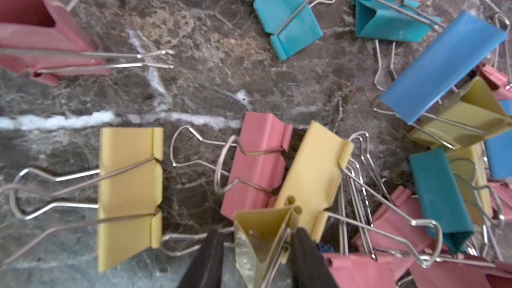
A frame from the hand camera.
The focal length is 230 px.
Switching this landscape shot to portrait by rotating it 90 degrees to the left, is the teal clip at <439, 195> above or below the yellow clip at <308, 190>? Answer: above
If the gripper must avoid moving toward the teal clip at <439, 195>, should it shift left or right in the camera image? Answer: left
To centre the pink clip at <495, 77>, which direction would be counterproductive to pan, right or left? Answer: left
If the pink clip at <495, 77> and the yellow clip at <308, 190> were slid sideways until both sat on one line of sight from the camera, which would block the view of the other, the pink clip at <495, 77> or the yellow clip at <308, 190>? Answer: the yellow clip
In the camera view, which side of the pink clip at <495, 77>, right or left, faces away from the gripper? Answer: right
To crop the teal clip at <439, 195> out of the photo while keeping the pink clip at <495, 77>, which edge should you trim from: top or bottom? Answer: bottom
